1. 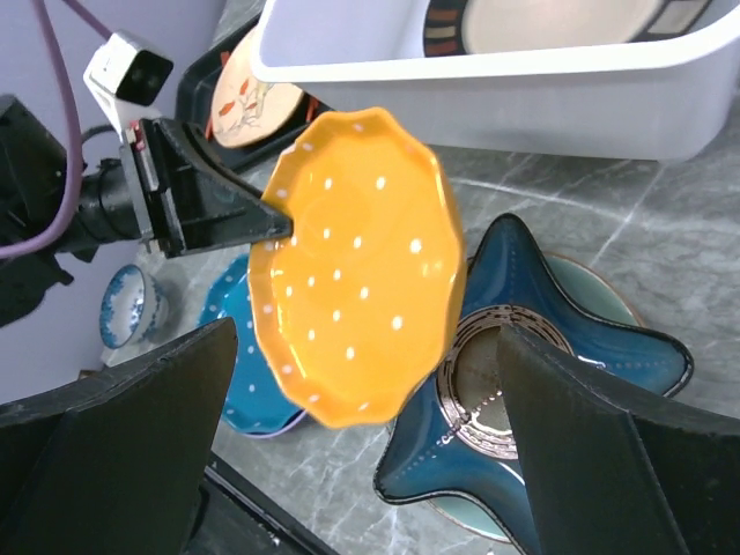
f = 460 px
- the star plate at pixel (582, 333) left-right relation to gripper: right
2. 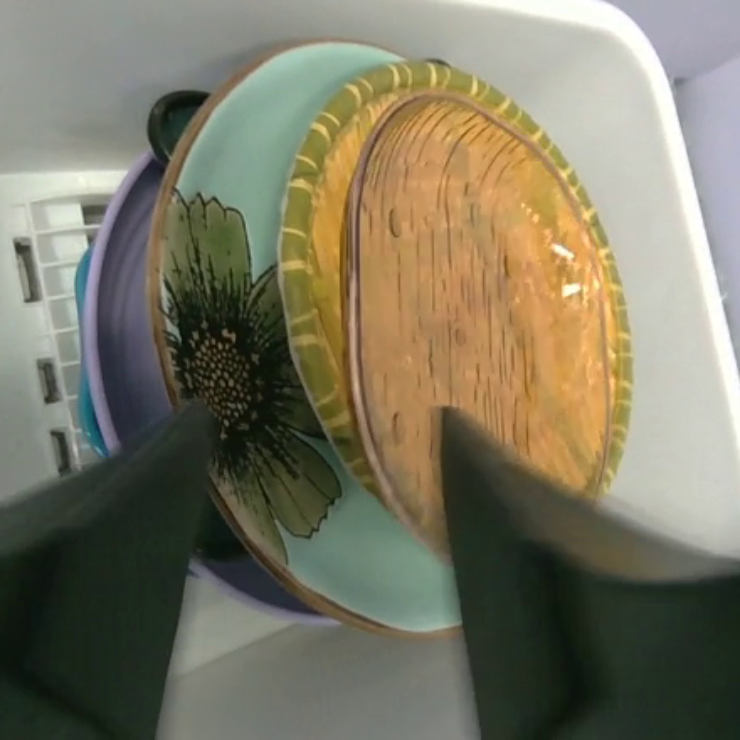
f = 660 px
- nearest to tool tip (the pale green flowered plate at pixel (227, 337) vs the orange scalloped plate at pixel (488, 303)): the pale green flowered plate
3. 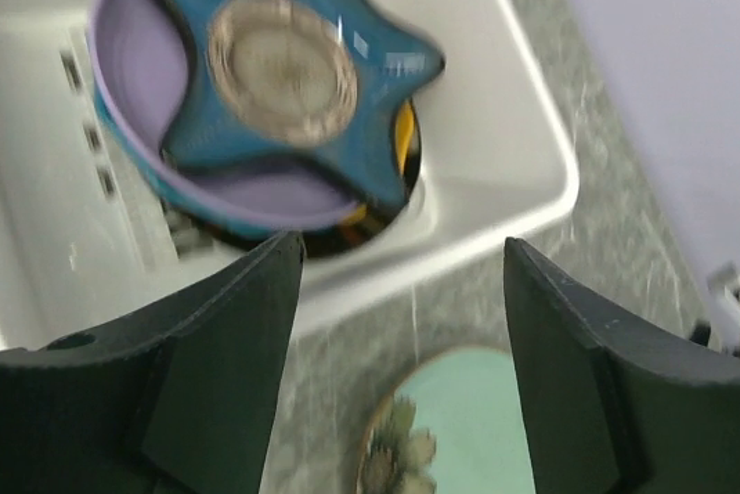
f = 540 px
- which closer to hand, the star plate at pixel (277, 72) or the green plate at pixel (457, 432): the star plate
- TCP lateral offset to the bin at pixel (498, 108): 0.060 meters to the right
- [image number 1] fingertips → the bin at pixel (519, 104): 0.206 meters
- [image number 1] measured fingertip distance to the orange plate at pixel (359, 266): 0.140 meters
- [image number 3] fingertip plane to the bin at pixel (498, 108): 0.231 meters
